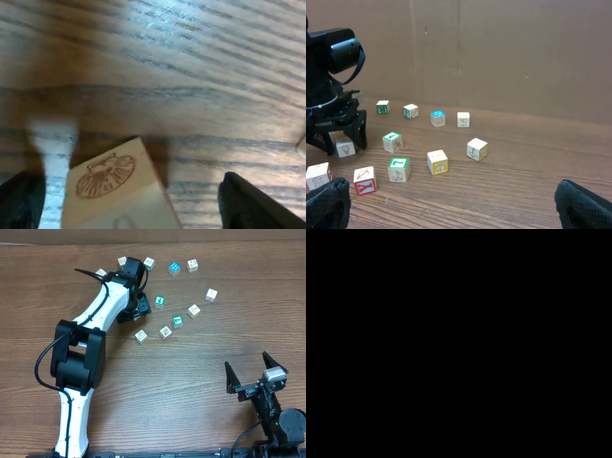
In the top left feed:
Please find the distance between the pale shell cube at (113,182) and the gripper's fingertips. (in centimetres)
About 1.7cm straight-line.
